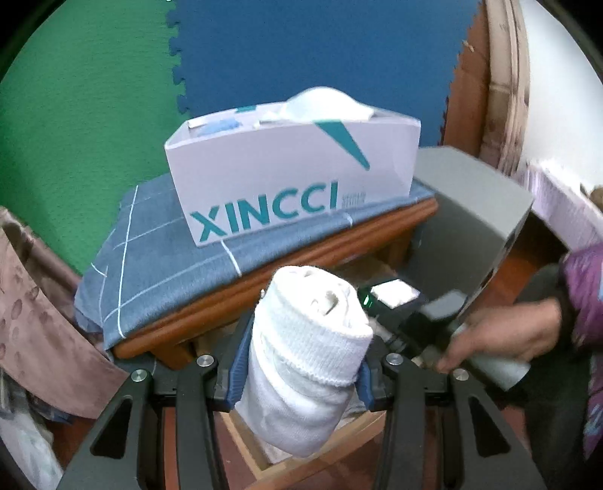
Q1. How far back from the lens is the point at (x=339, y=228)? A rough figure will do.
A1. 24 cm

Q2. Answer this for the image: the point at (x=477, y=230) closer to the camera than the point at (x=323, y=149)?
A2. no

Q3. Compared with the point at (x=115, y=338), is the point at (x=138, y=141) closer to the camera?
A3. no

Q4. Looking at this photo, what's the depth of the point at (x=131, y=201)? A rough figure will do.
A4. 34 cm

Q5. From the camera, how far is the point at (x=143, y=335)? A rough figure will do.
A5. 17 cm

Q6. If you stretched a string from the point at (x=477, y=230) straight to the point at (x=131, y=201), how long would it be? A rough figure will do.
A6. 66 cm

Q7. Roughly how far is the point at (x=143, y=335) from the point at (x=138, y=141) in the actual scene? A rough figure will do.
A7. 45 cm

Q8. Estimate the real-world distance between the point at (x=115, y=338) and the point at (x=323, y=149). A rough figure will do.
A8. 27 cm

